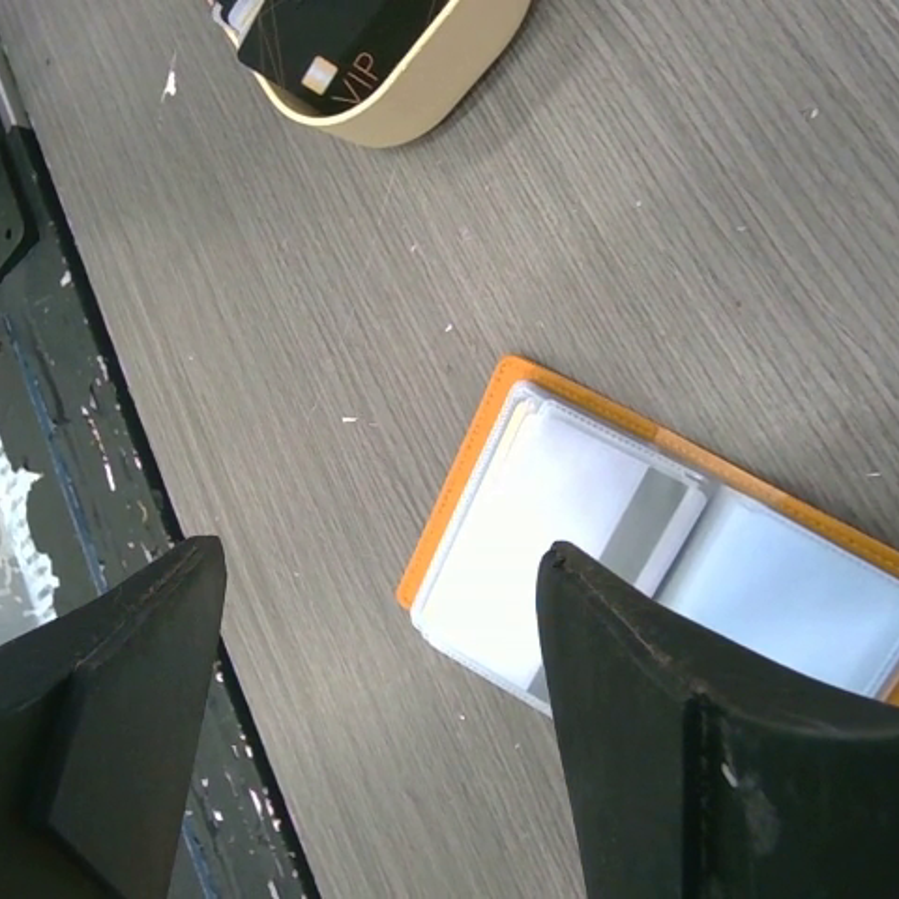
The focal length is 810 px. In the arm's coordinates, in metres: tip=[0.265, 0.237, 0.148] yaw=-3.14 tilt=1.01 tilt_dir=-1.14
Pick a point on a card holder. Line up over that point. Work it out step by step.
Card holder: at (574, 472)
Spot straight below the gripper: (594, 519)
Error right in the image ≈ -0.006 m
Error up in the image ≈ 0.014 m
Image right, in the arm's axes = (cos(yaw), sin(yaw)) = (cos(-3.14), sin(-3.14)) = (-1.000, -0.002)
Image up, in the arm's axes = (-sin(yaw), cos(yaw)) = (0.002, -1.000)
Move = error right × image right + error up × image up = -0.006 × (-1.000, -0.002) + 0.014 × (0.002, -1.000) = (0.006, -0.014) m
Target = tip + move = (0.265, 0.237) + (0.006, -0.014) = (0.271, 0.223) m
Length of the move = √(0.006² + (-0.014)²) = 0.015 m
Lined up before the move (within 0.02 m)? 0.015 < 0.02, so yes
